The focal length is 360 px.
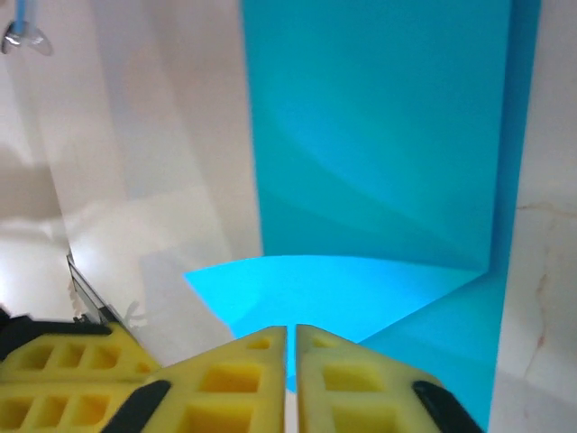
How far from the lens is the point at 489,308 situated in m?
0.096

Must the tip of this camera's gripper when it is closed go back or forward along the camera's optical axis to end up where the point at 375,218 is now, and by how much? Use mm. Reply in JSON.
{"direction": "forward", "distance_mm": 23}

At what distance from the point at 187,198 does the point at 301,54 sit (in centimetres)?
12.4

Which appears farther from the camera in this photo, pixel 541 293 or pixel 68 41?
pixel 68 41

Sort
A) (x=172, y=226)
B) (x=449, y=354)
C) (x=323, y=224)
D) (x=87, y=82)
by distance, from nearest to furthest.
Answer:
1. (x=449, y=354)
2. (x=323, y=224)
3. (x=172, y=226)
4. (x=87, y=82)

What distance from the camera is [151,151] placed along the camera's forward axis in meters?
0.242

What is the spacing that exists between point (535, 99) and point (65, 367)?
16.8 cm

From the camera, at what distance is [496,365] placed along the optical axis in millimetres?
99

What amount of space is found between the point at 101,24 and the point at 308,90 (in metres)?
0.215

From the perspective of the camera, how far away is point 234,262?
0.194m

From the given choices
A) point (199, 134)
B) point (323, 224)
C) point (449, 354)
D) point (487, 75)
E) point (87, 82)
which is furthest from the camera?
point (87, 82)

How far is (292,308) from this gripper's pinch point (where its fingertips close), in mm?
69

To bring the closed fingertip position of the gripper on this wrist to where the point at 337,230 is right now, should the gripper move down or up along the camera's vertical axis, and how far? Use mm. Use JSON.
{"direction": "up", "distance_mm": 29}

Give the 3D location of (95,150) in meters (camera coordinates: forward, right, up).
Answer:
(0.348, -0.190, 0.066)

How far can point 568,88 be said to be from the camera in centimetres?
7.3

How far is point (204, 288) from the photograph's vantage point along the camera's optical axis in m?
0.232

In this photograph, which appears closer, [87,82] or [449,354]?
[449,354]

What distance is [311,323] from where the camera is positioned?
6.06 inches

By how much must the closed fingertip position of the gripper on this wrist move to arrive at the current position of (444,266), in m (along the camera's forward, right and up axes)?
(0.009, 0.045, 0.019)

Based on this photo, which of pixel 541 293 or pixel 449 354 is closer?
pixel 541 293

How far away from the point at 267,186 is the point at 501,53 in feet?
0.322

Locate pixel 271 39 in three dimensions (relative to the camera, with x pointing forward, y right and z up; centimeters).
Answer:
(13.2, -0.6, 6.6)

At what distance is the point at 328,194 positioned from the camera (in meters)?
0.130

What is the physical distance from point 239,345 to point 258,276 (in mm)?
102

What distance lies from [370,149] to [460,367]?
72 millimetres

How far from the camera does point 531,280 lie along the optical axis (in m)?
0.087

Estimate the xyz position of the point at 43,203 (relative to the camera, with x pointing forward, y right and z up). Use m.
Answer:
(0.611, -0.423, 0.023)
